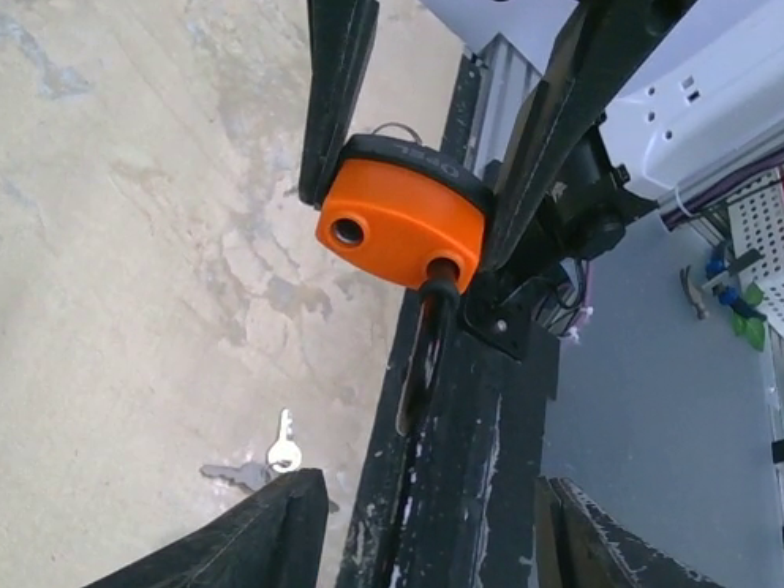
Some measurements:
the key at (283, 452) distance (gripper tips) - 27 centimeters.
